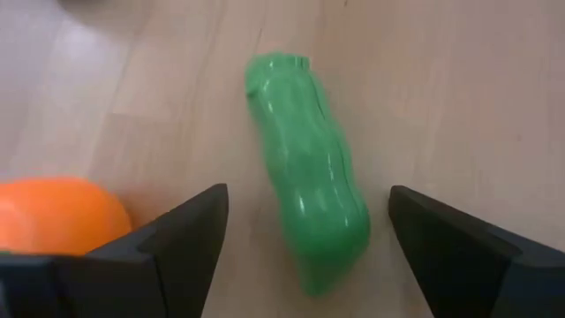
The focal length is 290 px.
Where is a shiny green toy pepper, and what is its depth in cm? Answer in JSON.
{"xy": [309, 168], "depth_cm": 9.1}
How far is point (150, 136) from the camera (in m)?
0.132
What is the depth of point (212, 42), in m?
0.139
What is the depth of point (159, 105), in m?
0.136
